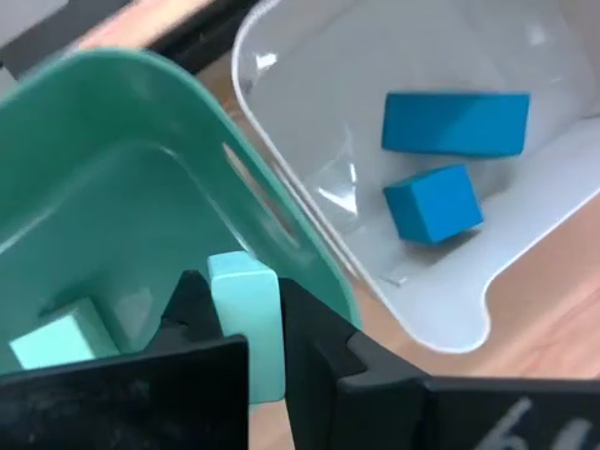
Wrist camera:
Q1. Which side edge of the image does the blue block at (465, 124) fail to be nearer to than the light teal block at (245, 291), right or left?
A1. Left

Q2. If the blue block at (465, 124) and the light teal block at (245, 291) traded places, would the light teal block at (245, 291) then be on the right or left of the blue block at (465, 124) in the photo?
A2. Right

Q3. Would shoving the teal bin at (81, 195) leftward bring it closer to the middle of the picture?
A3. No

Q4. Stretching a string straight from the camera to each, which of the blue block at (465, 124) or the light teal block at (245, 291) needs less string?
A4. The light teal block

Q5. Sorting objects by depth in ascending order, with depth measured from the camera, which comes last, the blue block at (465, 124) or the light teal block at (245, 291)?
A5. The blue block

